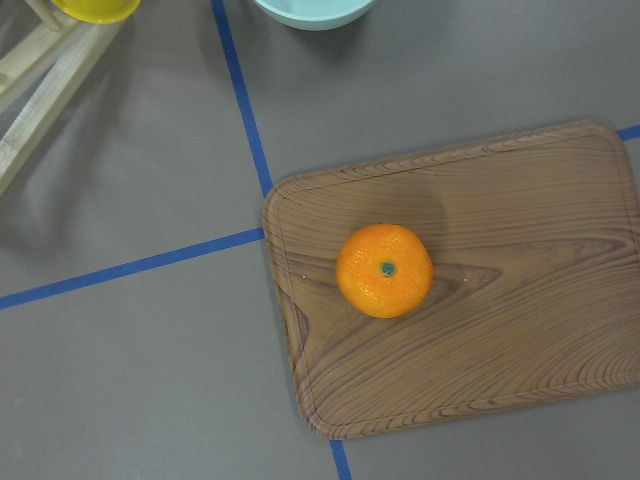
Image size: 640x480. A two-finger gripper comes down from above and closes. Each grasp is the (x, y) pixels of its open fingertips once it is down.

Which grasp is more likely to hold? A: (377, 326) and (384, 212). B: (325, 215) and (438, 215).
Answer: A

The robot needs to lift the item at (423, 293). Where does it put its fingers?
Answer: [[365, 325], [397, 213]]

